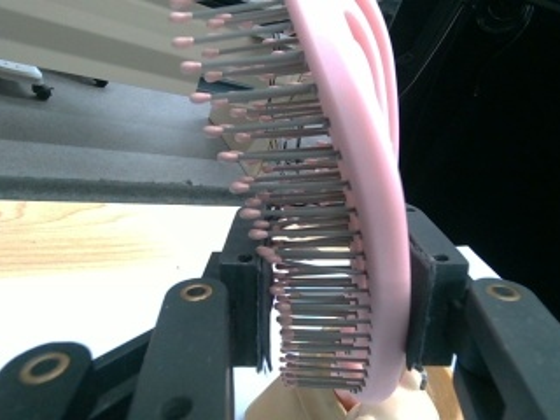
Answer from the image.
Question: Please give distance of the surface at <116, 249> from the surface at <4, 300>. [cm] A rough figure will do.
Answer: 8 centimeters.

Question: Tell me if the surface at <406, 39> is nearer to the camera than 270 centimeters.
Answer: Yes.

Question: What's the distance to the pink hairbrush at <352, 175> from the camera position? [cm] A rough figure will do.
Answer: 7 centimeters.

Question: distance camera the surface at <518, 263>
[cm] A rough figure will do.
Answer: 111 centimeters.

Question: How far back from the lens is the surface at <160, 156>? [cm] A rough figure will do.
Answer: 157 centimeters.

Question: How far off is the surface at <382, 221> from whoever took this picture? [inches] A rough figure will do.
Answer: 3 inches.

